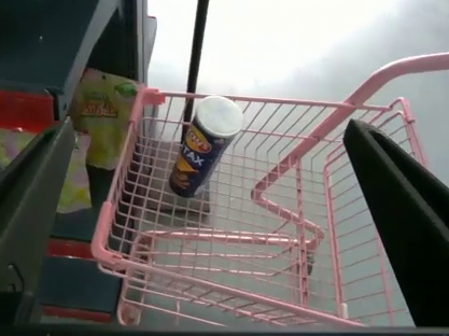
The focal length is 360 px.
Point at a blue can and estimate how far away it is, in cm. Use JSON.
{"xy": [216, 122], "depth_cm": 48.0}
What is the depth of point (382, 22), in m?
2.127
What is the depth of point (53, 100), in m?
0.322
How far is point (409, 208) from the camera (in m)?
0.085
